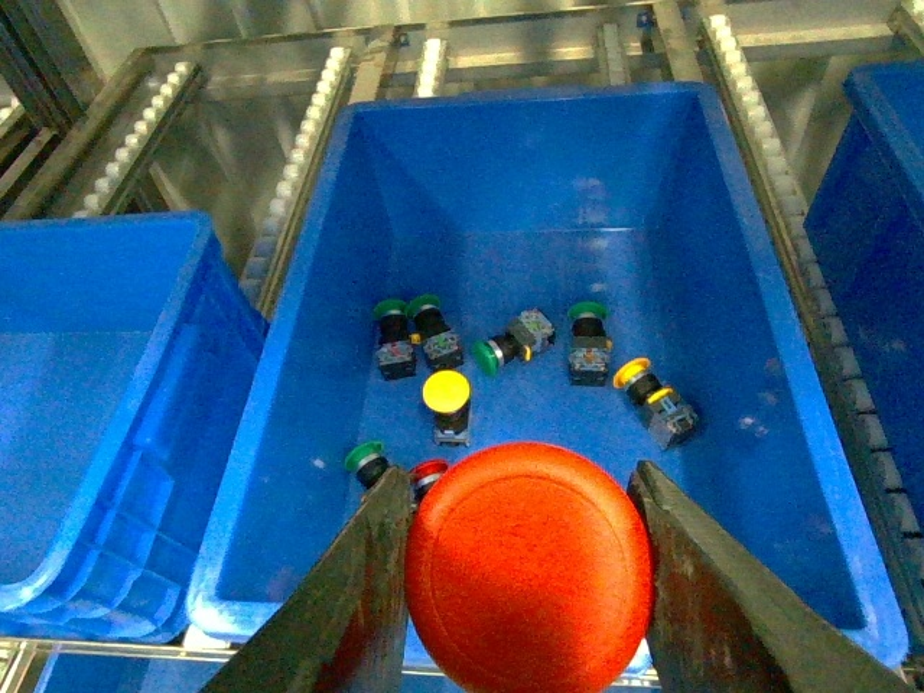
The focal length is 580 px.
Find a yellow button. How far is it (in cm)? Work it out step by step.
Position in the image: (448, 390)
Endpoints: (429, 408), (462, 375)
Size in the image = √((462 − 429)² + (408 − 375)²) = 47 px
True size ≈ 3.8 cm
Depth = focal length × true size / size in the image = 580 × 3.8 / 47 = 46.9 cm
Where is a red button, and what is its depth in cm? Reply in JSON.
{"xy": [530, 556], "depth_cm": 8.4}
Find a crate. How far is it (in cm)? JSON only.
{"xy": [399, 230], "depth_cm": 67.7}
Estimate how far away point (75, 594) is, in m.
0.346
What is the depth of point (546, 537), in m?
0.085
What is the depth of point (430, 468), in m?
0.479
